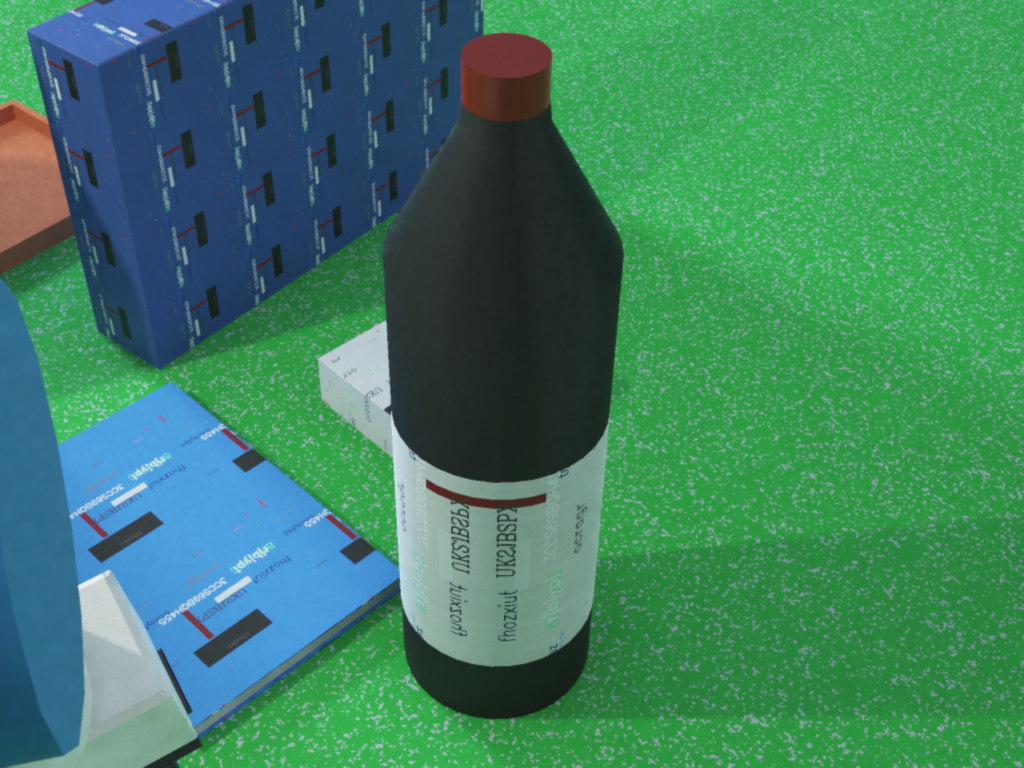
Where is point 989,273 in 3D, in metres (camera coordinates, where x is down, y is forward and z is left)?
(-0.070, 0.884, -0.304)

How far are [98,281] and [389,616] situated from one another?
27.2cm

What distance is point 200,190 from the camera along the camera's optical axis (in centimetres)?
76.2

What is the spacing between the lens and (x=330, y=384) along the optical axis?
2.511 feet

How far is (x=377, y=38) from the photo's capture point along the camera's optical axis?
826 millimetres

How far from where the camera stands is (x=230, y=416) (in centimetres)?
77.4

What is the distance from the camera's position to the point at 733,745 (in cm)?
62.2

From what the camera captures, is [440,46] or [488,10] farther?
[488,10]

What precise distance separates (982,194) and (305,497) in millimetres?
524

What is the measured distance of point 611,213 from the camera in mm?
925

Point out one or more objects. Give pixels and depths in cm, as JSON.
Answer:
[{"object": "box", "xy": [237, 144], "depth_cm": 77.0}]

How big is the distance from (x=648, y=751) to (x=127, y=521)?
0.931 ft

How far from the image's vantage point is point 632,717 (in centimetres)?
63.2

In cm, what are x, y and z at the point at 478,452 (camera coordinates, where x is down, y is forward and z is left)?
(2.5, 51.6, 1.2)

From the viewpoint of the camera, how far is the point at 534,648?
23.60 inches

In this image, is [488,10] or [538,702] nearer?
[538,702]

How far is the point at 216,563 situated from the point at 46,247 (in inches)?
12.11
